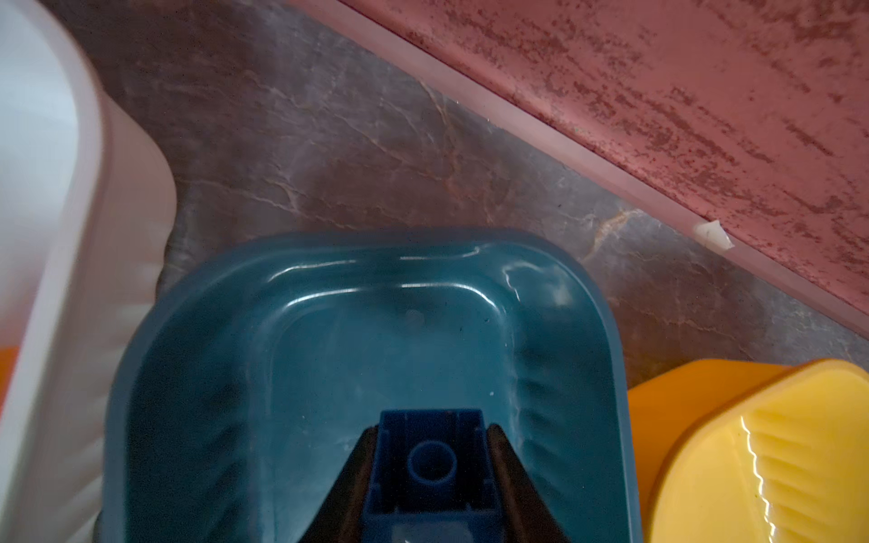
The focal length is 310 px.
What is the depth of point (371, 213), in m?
0.17
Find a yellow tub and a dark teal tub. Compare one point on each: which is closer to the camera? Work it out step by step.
Yellow tub: pixel (752, 436), depth: about 20.6 cm
Dark teal tub: pixel (309, 332), depth: about 14.8 cm
Compare the depths: 14.8 < 20.6
Closer to the camera: dark teal tub
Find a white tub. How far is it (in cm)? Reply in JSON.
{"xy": [86, 176], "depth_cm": 8.2}
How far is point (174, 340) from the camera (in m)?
0.09
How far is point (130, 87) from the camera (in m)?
0.14
